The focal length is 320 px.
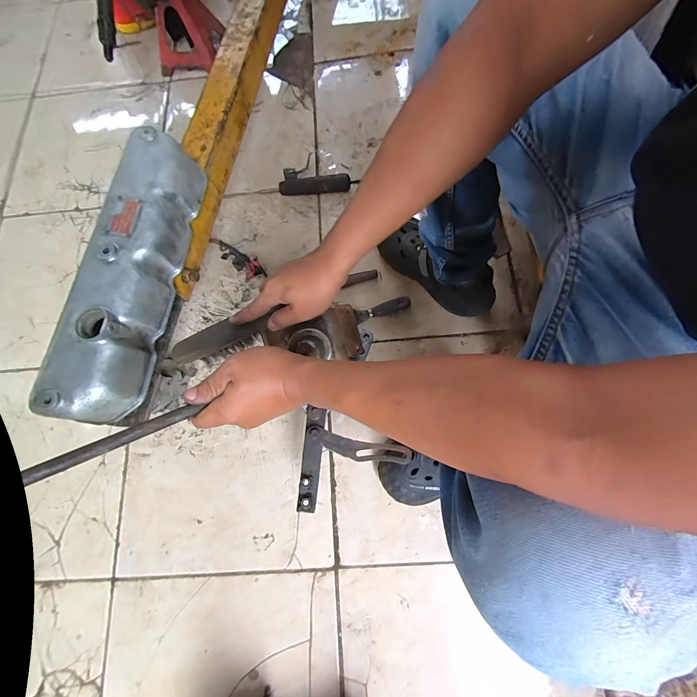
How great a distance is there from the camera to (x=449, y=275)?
551 mm

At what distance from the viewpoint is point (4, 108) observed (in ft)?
2.957

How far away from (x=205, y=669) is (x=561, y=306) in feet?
2.372

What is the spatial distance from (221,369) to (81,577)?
568 mm

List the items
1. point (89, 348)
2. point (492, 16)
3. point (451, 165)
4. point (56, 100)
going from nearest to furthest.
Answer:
point (492, 16) < point (451, 165) < point (89, 348) < point (56, 100)

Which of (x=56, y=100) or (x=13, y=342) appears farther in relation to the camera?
(x=56, y=100)

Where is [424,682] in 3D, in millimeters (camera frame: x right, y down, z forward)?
(117, 518, 498)

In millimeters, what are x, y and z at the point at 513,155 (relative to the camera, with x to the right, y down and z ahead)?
(186, -218, 363)

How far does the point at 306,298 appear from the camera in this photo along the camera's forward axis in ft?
1.159

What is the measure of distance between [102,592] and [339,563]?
0.403m

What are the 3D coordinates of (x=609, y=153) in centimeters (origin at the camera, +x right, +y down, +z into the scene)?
(24.6, -18.4, 30.3)

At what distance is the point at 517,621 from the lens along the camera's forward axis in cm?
17.4

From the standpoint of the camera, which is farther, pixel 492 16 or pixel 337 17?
pixel 337 17

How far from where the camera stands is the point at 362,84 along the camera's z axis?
80.1 centimetres

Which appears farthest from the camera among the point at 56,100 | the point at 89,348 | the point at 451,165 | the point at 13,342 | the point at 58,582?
the point at 56,100

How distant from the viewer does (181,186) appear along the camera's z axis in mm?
535

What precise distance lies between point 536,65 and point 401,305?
17.87 inches

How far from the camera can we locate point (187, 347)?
0.418m

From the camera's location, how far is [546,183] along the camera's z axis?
1.086 ft

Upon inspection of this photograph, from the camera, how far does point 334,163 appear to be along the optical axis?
75.9 centimetres

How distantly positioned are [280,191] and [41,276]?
1.876 ft
